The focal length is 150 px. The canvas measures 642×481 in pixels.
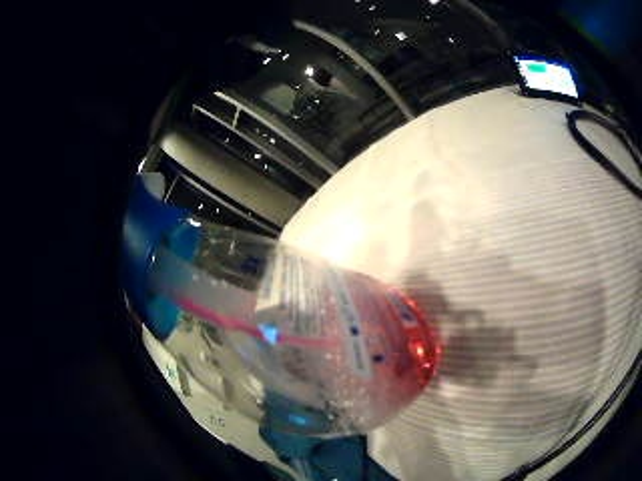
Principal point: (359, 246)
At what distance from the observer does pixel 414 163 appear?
22.3cm

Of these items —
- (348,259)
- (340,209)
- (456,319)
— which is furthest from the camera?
(340,209)

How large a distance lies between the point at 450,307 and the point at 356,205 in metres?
0.25

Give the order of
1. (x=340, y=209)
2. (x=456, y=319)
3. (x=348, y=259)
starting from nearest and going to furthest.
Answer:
(x=456, y=319) < (x=348, y=259) < (x=340, y=209)

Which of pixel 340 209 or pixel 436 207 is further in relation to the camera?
pixel 340 209

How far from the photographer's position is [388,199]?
0.23 metres

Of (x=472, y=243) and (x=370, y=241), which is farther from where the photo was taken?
(x=370, y=241)

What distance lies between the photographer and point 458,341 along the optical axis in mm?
87

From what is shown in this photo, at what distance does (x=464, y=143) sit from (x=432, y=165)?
0.203 feet

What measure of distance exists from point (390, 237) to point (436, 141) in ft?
0.62

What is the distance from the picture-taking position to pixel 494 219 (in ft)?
0.35

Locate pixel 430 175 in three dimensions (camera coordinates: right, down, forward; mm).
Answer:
(98, -97, 185)

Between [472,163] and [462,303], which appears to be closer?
[462,303]

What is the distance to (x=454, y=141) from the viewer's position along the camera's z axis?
0.572 feet

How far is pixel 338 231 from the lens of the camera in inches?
11.97

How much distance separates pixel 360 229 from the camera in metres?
0.25

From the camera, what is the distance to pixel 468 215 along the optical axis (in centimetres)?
12.7

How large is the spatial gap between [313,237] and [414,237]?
28.3cm

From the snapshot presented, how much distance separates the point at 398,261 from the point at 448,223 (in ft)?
0.22

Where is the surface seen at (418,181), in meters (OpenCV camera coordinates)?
(0.085, -0.093, 0.199)

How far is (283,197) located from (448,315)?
191.3cm

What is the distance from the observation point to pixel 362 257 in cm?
21.8

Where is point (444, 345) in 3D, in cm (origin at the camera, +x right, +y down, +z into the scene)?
(6.6, 7.7, 9.3)
